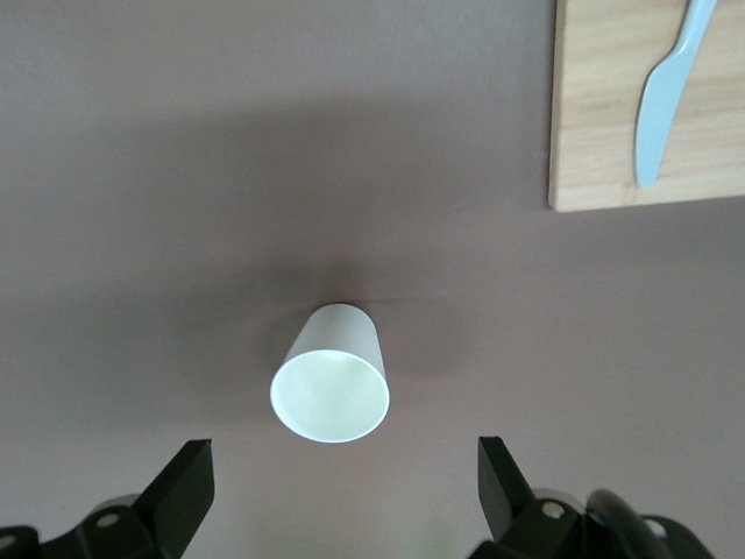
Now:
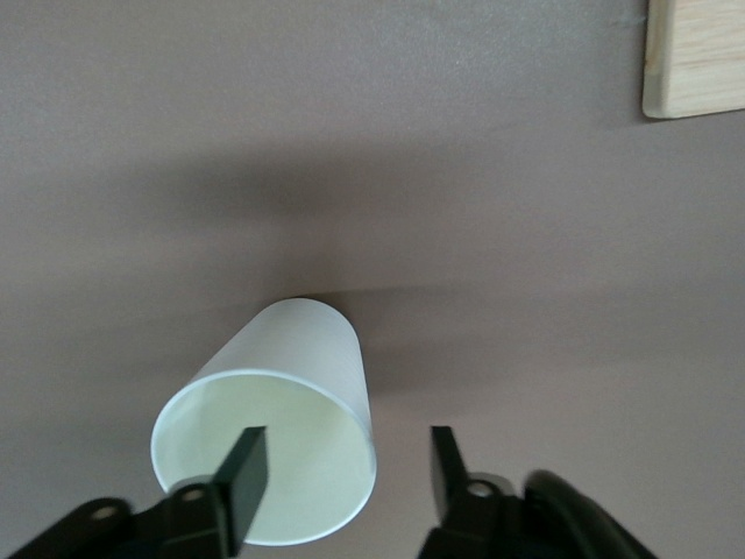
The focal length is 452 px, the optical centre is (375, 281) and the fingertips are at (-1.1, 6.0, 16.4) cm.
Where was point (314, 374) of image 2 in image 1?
[365, 356]
